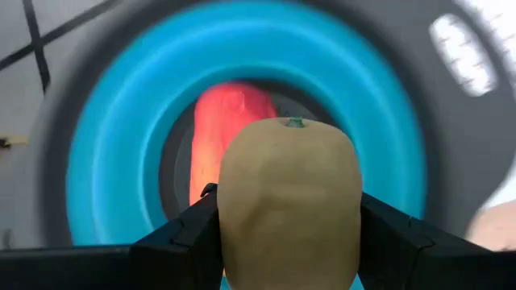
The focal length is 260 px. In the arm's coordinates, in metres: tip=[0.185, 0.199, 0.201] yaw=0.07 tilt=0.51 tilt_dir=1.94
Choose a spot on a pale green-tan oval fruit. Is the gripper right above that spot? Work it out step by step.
Pale green-tan oval fruit: at (289, 196)
Where the gripper would land: (284, 193)
Gap right in the image ≈ 0.004 m
Gap up in the image ≈ 0.001 m
Image right, in the arm's axes = (cos(yaw), sin(yaw)) = (cos(0.07), sin(0.07)) = (0.998, 0.070)
Image up, in the arm's axes = (-sin(yaw), cos(yaw)) = (-0.070, 0.998)
Move = gap right * image right + gap up * image up = 0.004 * (0.998, 0.070) + 0.001 * (-0.070, 0.998) = (0.004, 0.001) m
Target = tip + move = (0.185, 0.199) + (0.004, 0.001) = (0.189, 0.200) m
Length of the move = sqrt(0.004^2 + 0.001^2) = 0.004 m
Lined up (within 0.02 m)? 0.004 < 0.02, so yes
